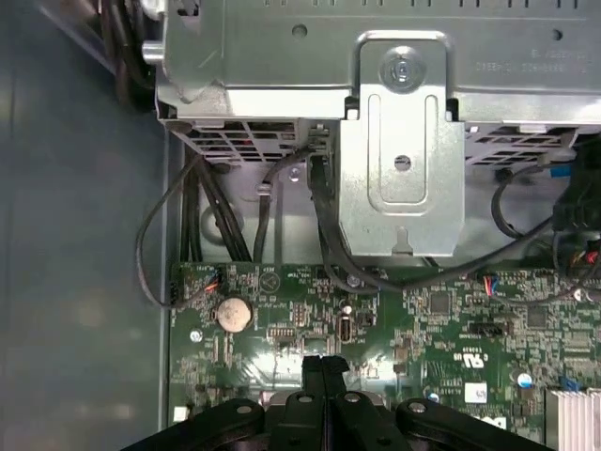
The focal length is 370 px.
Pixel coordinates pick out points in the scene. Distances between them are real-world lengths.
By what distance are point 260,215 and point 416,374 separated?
0.446 feet

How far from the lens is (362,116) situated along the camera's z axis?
145mm

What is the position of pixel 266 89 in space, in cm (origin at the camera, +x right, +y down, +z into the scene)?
(-1.3, -5.5, 14.7)

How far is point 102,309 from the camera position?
0.512 ft

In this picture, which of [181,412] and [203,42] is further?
[181,412]

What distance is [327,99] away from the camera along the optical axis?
0.481 feet

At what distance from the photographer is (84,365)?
143 millimetres

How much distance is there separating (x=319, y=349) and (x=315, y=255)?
0.057 m

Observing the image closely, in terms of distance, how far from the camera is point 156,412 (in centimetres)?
21.3

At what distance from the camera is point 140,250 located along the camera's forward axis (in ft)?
0.609

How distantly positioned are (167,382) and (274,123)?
168mm

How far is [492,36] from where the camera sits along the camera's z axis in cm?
14.4

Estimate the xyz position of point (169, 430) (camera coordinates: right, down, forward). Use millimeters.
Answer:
(-33, 52, 96)

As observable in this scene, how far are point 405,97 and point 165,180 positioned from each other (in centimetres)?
14.2

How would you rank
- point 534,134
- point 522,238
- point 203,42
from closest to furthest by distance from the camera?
point 203,42
point 534,134
point 522,238

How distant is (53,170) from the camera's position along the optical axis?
12.5cm

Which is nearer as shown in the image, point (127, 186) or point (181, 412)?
point (127, 186)
